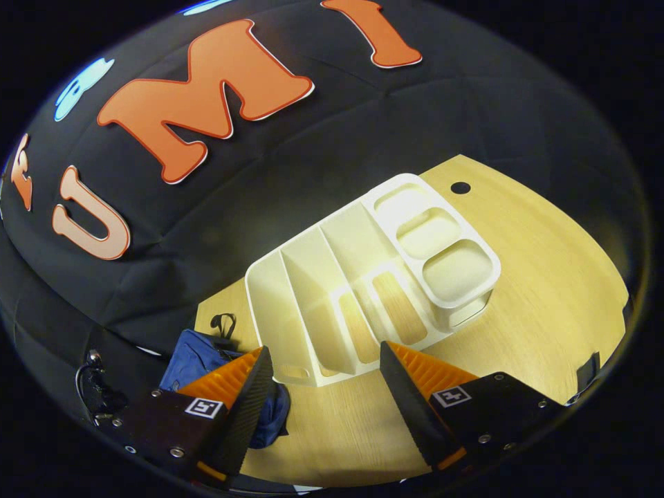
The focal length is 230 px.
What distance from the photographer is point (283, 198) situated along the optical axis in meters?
0.502

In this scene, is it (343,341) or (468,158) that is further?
(468,158)

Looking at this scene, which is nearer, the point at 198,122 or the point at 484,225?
the point at 198,122

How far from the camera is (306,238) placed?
378mm

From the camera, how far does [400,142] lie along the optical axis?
0.456 meters

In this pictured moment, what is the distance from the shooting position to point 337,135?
0.408 meters

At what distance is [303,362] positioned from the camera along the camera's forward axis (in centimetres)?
38.5

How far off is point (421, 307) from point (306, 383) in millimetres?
271

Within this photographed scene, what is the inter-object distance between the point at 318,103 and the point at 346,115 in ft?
0.216

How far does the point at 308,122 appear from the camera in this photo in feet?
1.207

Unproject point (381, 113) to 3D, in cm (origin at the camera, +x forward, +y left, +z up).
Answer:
(38.6, -11.3, 32.9)

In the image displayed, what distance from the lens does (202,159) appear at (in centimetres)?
35.4

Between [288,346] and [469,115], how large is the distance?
0.788 meters

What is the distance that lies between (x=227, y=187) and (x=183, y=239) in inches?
8.44

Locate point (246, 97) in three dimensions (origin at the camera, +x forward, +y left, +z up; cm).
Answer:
(28.6, 14.5, 31.4)

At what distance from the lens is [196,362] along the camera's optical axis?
1.311 ft

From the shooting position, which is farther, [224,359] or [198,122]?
[224,359]

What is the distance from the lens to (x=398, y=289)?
41.5 centimetres

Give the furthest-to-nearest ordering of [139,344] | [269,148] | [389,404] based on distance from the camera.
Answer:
[139,344] > [269,148] > [389,404]

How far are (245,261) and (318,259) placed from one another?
1.055 feet

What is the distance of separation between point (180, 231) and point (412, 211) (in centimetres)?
52.8

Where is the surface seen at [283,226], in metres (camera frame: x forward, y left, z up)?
(0.574, 0.127, 0.068)

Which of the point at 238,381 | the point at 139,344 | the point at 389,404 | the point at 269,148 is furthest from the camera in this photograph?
the point at 139,344
